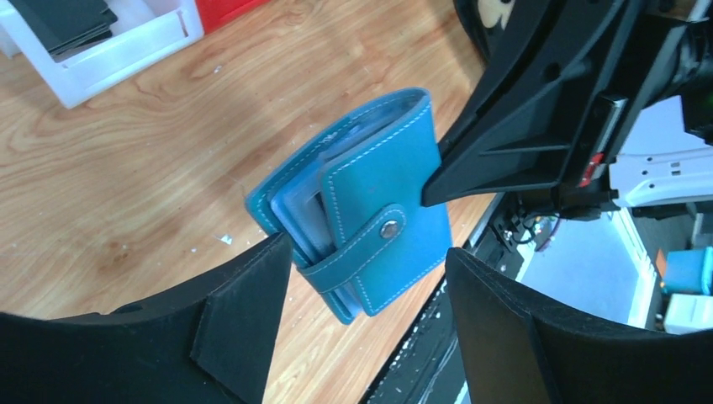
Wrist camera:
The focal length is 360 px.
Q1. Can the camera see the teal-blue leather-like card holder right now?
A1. yep

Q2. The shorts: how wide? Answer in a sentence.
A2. I can't tell, because I don't see any shorts.

